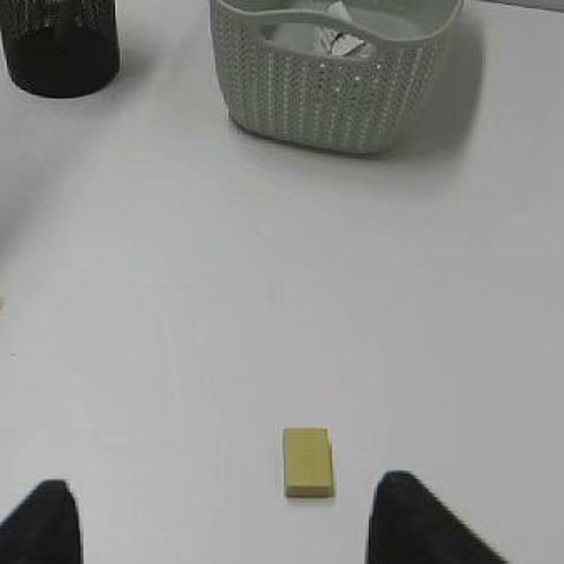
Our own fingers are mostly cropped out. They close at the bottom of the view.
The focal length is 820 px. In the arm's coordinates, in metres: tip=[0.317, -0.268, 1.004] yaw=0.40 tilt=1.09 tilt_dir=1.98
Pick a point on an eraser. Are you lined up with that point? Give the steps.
Eraser: at (309, 463)
Spot straight below the gripper: below the image
Offset right in the image: about 0.041 m
Offset up in the image: about 0.143 m
Image right, in the arm's axes = (cos(yaw), sin(yaw)) = (cos(0.40), sin(0.40)) = (0.921, 0.389)
Image up, in the arm's axes = (-sin(yaw), cos(yaw)) = (-0.389, 0.921)
Move = offset right * image right + offset up * image up = 0.041 * (0.921, 0.389) + 0.143 * (-0.389, 0.921) = (-0.018, 0.148) m
Goal = tip + move = (0.317, -0.268) + (-0.018, 0.148) = (0.299, -0.120) m
Distance to move = sqrt((-0.018)^2 + 0.148^2) = 0.149 m
Lined up (within 0.02 m)? 0.149 >= 0.02, so no
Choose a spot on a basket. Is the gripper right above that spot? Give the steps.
Basket: at (294, 92)
Spot straight below the gripper: below the image
Offset right in the image: about 0.045 m
Offset up in the image: about 0.381 m
Image right, in the arm's axes = (cos(yaw), sin(yaw)) = (cos(0.40), sin(0.40)) = (0.921, 0.389)
Image up, in the arm's axes = (-sin(yaw), cos(yaw)) = (-0.389, 0.921)
Move = offset right * image right + offset up * image up = 0.045 * (0.921, 0.389) + 0.381 * (-0.389, 0.921) = (-0.107, 0.368) m
Goal = tip + move = (0.317, -0.268) + (-0.107, 0.368) = (0.210, 0.100) m
Distance to move = sqrt((-0.107)^2 + 0.368^2) = 0.383 m
Lined up (within 0.02 m)? 0.383 >= 0.02, so no
